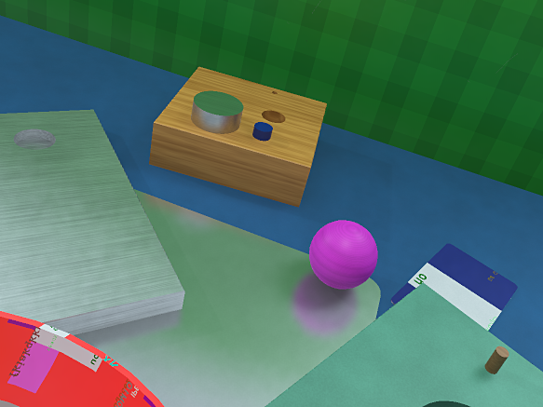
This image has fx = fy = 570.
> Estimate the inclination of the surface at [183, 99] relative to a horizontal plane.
0°
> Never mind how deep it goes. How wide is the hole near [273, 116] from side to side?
0.7 inches
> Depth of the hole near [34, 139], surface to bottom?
0.3 inches
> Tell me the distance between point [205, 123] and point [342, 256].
5.3 inches
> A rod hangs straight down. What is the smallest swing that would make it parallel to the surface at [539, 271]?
90°
